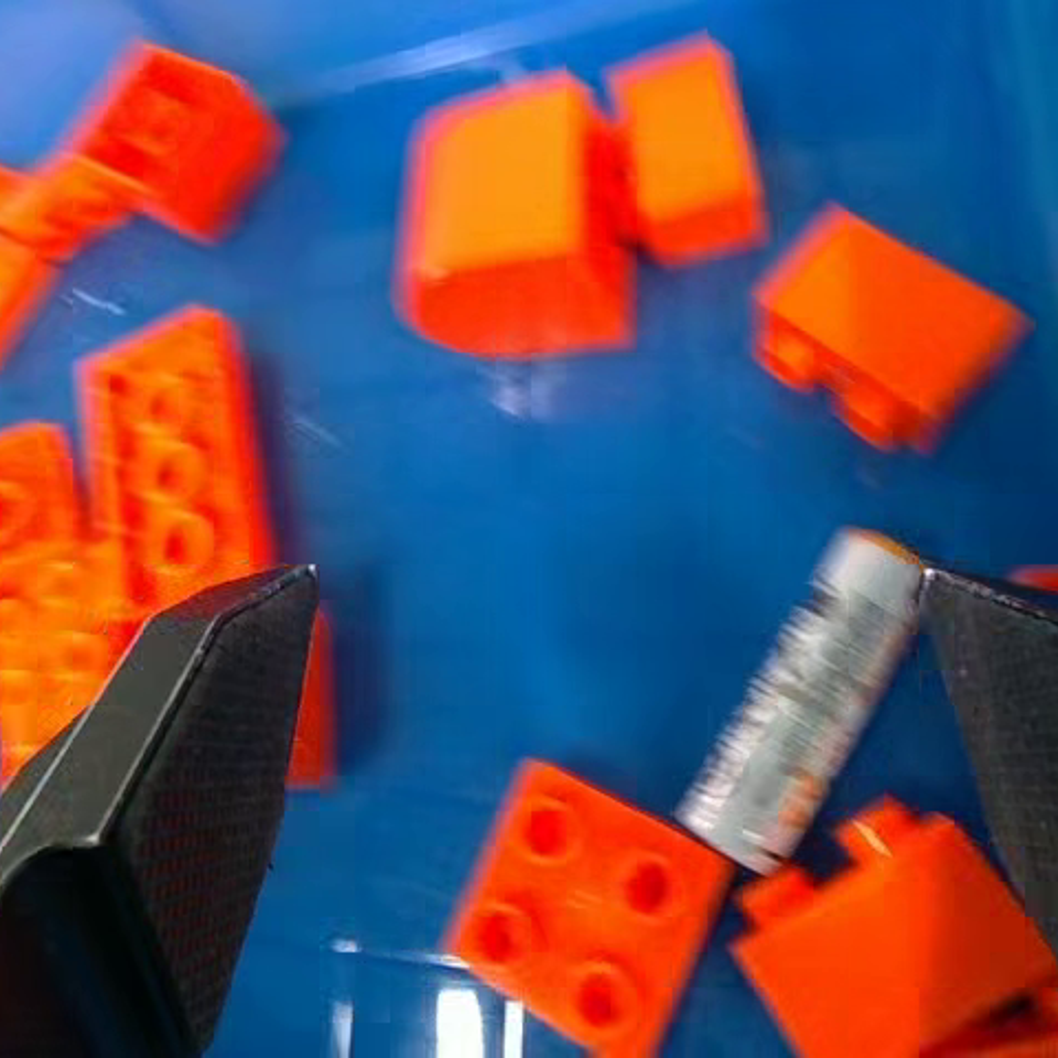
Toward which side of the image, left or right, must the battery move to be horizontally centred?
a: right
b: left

b: left

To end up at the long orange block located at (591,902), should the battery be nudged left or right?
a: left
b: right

a: left

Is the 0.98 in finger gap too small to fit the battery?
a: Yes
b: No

b: No

